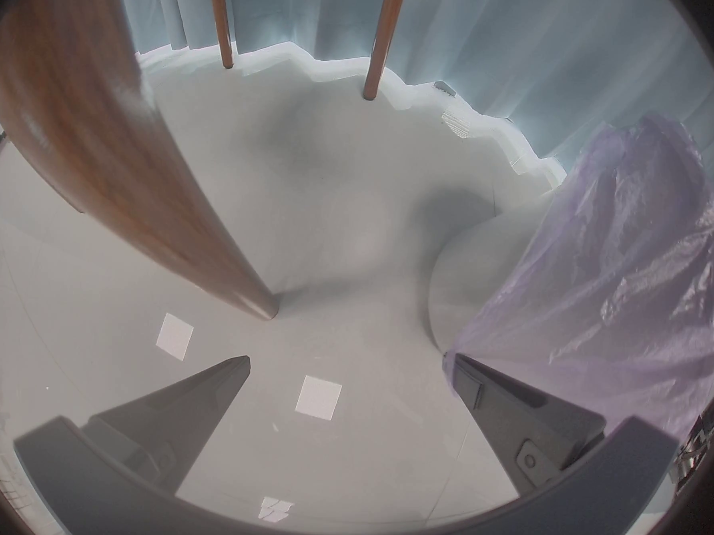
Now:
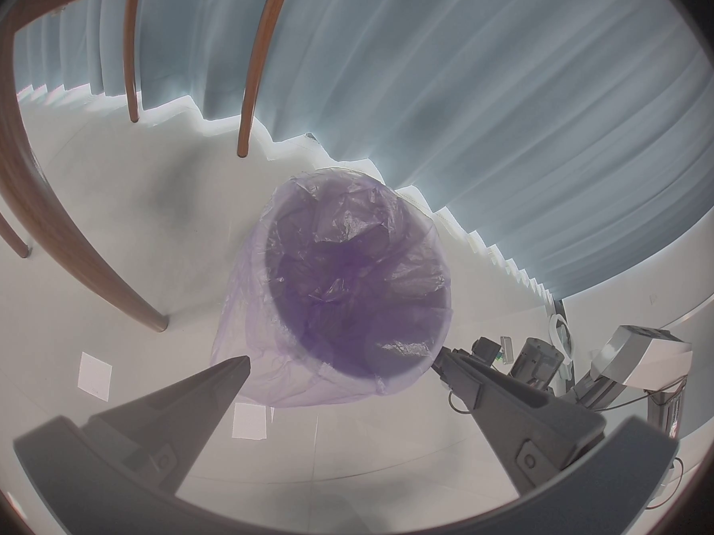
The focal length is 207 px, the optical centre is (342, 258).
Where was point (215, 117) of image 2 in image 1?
[330, 56]
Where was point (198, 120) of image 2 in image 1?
[307, 64]
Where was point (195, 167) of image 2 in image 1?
[313, 107]
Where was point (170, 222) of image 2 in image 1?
[285, 168]
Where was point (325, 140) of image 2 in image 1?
[464, 89]
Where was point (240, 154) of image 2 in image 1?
[367, 96]
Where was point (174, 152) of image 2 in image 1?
[283, 93]
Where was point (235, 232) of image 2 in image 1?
[377, 184]
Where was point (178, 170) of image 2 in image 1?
[291, 110]
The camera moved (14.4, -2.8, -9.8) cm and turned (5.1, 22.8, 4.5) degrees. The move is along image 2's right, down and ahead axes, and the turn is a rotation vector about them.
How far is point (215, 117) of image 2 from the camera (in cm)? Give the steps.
Match in image 1: (330, 56)
Lens distortion: too large to triangulate
Depth ≈ 43.9 cm
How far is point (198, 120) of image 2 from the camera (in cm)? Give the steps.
Match in image 1: (307, 64)
Lens distortion: too large to triangulate
Depth ≈ 45.4 cm
